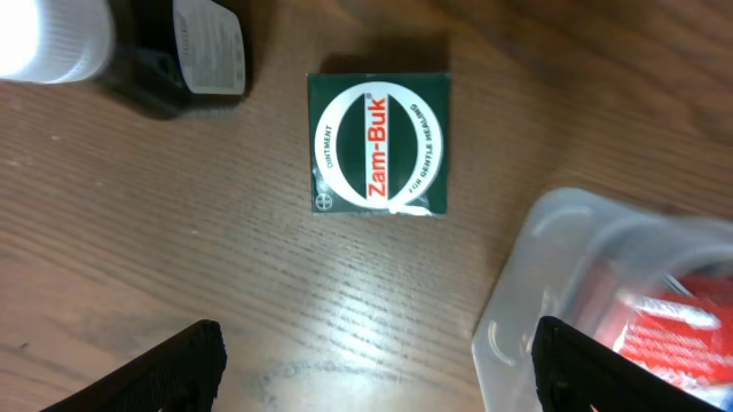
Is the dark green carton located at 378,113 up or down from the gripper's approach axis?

up

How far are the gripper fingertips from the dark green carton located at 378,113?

97 mm

